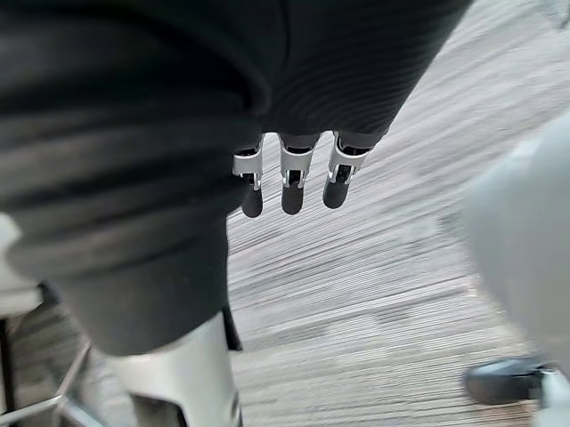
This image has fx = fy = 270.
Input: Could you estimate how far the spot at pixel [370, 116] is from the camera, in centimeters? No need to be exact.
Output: 8
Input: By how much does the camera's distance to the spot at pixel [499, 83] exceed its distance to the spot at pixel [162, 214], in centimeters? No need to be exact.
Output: 44
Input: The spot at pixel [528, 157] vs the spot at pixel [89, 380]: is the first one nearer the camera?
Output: Yes.
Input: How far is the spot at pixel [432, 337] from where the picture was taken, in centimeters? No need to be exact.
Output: 50
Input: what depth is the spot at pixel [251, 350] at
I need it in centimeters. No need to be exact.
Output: 67
